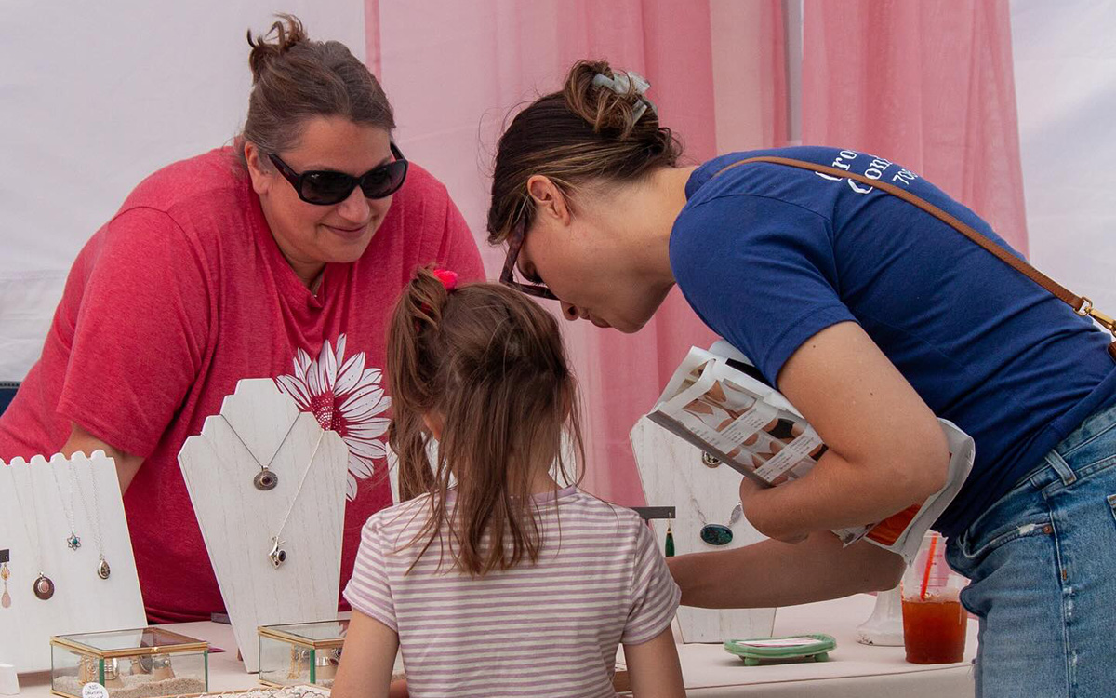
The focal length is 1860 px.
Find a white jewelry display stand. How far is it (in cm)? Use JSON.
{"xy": [266, 510], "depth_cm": 210.1}
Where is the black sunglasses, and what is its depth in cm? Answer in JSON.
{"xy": [345, 182], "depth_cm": 236.1}
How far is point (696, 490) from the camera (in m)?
2.206
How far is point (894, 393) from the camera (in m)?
1.603
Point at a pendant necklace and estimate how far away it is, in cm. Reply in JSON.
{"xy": [275, 538], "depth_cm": 210.1}
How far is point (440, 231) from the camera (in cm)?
257.3
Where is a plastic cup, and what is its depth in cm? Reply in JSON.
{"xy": [933, 608], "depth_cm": 207.0}
